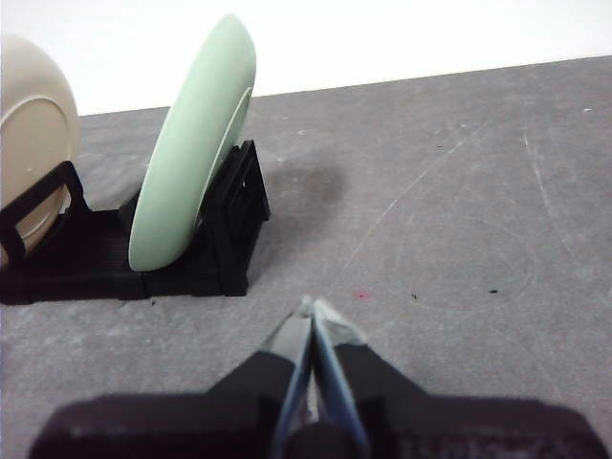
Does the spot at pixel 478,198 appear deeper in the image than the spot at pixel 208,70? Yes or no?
yes
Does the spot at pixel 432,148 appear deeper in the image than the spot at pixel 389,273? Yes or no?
yes
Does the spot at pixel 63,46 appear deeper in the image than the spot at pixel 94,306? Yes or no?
yes
